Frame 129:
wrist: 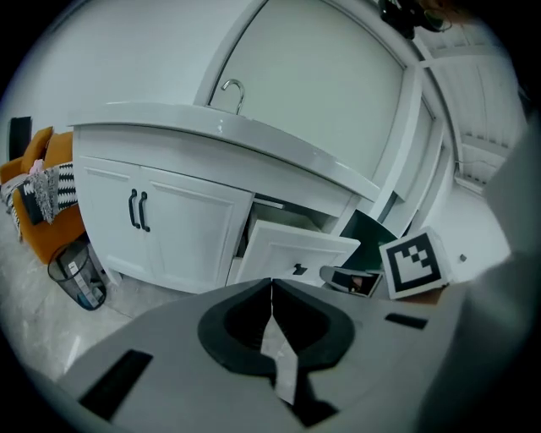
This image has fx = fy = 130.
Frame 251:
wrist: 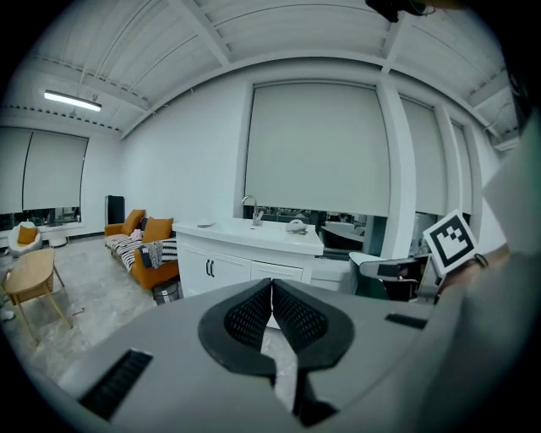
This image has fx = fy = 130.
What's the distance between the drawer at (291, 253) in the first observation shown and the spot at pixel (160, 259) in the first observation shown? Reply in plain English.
That's roughly 0.446 m.
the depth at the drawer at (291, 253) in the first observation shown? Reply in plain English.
It's roughly 0.261 m from the lens.
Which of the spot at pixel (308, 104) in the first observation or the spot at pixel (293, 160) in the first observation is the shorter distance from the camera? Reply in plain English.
That would be the spot at pixel (293, 160) in the first observation.
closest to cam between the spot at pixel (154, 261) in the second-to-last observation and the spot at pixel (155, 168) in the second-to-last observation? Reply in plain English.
The spot at pixel (155, 168) in the second-to-last observation is nearer the lens.
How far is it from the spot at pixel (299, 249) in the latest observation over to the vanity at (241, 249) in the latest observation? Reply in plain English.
They're about 0.337 m apart.
